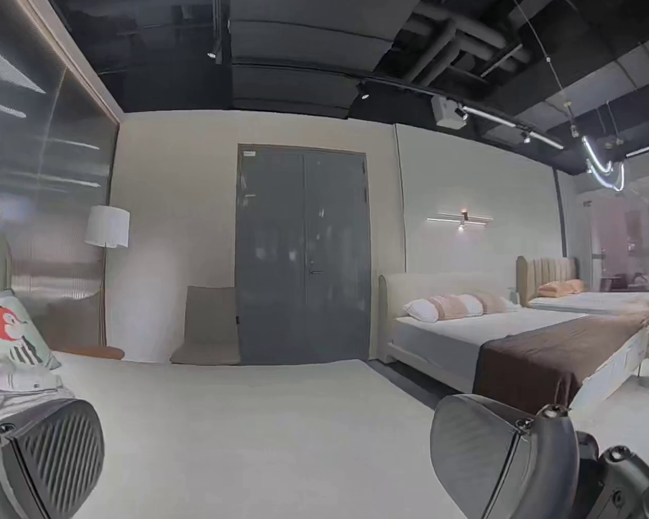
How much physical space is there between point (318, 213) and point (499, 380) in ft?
7.47

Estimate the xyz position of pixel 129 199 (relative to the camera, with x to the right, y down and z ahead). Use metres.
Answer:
(-1.965, -0.616, 2.512)

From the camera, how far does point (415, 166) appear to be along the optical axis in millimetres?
3434

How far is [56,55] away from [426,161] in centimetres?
393.9

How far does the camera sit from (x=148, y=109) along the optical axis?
261.7cm

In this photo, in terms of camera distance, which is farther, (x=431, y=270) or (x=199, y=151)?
(x=431, y=270)

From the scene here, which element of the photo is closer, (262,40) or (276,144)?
(262,40)

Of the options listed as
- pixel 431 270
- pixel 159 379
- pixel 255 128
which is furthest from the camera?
pixel 431 270

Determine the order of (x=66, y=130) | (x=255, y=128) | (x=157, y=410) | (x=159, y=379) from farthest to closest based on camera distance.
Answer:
(x=255, y=128) > (x=66, y=130) > (x=159, y=379) > (x=157, y=410)

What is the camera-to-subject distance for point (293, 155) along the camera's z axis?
304.3cm

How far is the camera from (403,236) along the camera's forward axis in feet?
10.99

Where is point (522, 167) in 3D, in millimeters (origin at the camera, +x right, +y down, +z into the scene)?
(3316, -1453, 4074)

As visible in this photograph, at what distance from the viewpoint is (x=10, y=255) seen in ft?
3.38

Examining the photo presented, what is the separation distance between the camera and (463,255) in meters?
3.55

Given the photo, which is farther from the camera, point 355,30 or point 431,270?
point 431,270

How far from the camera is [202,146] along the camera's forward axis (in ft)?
9.09

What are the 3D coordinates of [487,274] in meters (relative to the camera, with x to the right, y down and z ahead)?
(2.122, 0.193, 3.521)

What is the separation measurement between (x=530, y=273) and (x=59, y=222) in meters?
5.45

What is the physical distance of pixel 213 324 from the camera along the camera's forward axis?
1980 mm

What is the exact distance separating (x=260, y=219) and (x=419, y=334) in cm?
186.8

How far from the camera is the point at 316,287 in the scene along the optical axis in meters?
3.04

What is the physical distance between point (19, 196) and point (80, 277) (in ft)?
3.37

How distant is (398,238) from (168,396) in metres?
2.91
